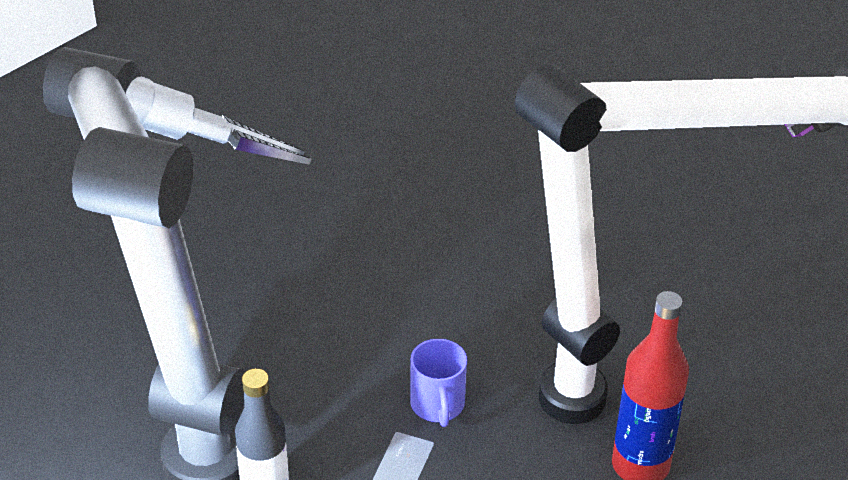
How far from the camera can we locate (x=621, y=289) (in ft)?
7.37

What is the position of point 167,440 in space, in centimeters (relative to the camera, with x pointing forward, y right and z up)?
(198.8, -32.9, -25.7)

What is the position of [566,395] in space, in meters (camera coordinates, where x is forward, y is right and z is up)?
(2.050, 0.188, -0.206)

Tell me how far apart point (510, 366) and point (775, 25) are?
950 millimetres

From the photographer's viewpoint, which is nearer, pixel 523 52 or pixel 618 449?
pixel 618 449

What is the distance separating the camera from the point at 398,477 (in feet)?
6.54

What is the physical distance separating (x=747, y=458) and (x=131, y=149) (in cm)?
93.8

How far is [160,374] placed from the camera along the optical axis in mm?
1884

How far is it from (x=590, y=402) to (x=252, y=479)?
0.46 m

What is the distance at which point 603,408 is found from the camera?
207.2 centimetres

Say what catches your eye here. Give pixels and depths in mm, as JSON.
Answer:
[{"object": "mug", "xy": [438, 392], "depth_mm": 2021}]

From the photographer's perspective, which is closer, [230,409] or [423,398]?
[230,409]

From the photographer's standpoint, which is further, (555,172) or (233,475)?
(233,475)

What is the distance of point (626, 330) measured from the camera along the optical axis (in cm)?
218.7

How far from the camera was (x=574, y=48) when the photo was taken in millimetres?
2670

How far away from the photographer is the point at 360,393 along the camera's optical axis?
209.6cm

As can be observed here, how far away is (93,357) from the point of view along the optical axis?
213.7cm

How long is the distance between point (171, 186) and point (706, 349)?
0.91 metres
